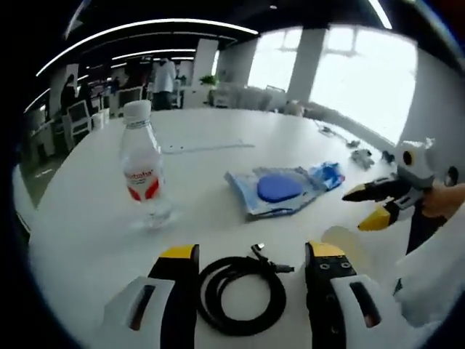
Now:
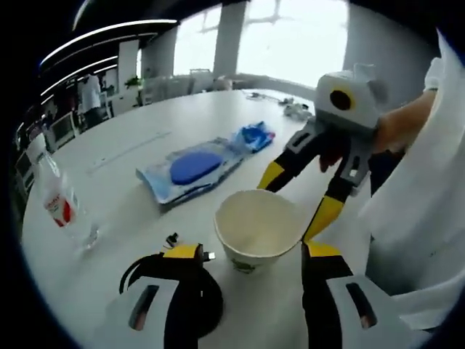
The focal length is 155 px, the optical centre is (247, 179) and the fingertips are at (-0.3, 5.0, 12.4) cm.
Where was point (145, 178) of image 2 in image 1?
[237, 185]
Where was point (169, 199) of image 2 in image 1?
[257, 212]
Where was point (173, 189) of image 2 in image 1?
[260, 203]
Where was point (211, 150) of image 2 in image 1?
[295, 178]
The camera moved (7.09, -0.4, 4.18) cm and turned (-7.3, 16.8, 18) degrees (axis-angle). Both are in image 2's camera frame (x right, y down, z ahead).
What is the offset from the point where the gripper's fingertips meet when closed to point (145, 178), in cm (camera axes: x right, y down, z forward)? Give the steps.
Same point in image 1: (237, 185)
Lens distortion: too large to triangulate
Depth by eye ≈ 22.0 cm
Right of the camera ≈ -17.3 cm
Down from the camera ≈ -0.2 cm
From the fingertips = (right, down, depth) - fingertips = (-17.3, -0.2, 22.0) - (-0.3, 5.0, 12.4) = (-17.0, -5.2, 9.6) cm
Would closing now pinch that exact spot? no
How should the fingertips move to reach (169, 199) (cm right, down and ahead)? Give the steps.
Same point in image 1: (257, 212)
Lens distortion: too large to triangulate
Depth by eye ≈ 20.9 cm
Right of the camera ≈ -11.7 cm
Down from the camera ≈ 2.9 cm
From the fingertips = (right, down, depth) - fingertips = (-11.7, 2.9, 20.9) - (-0.3, 5.0, 12.4) = (-11.4, -2.1, 8.5) cm
Would closing now pinch that exact spot? no
